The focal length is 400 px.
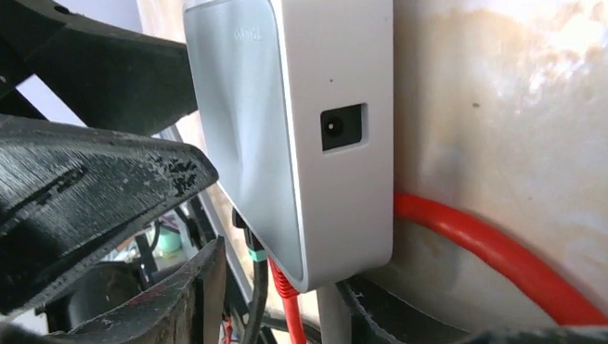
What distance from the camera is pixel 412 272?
10.3cm

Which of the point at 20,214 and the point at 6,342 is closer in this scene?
the point at 6,342

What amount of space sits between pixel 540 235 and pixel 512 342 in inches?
1.55

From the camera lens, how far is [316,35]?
2.88 inches

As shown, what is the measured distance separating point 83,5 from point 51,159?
0.43 m

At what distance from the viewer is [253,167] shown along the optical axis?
0.346 ft

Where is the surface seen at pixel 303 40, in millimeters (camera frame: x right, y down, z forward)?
(0, -23, 73)

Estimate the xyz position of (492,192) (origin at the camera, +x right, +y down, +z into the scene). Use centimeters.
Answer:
(3.4, 0.4, 7.3)

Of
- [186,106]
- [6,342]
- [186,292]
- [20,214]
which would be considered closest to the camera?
[6,342]

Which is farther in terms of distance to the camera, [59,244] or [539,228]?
[59,244]

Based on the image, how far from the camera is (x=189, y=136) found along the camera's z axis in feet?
1.17

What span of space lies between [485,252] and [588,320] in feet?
0.06

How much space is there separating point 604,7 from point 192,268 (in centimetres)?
9.9

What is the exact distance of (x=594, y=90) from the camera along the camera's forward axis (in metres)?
0.05

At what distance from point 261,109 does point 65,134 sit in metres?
0.06

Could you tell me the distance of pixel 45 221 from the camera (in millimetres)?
113

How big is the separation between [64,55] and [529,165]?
0.577 feet

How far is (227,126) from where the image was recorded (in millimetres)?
120

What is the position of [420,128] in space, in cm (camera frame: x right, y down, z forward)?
(2.4, -0.9, 8.6)

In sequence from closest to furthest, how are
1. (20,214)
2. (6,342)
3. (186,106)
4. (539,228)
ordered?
(6,342) < (539,228) < (20,214) < (186,106)

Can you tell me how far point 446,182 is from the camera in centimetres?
8.3

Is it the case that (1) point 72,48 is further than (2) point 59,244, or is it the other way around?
(1) point 72,48

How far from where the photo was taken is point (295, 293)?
0.15 metres
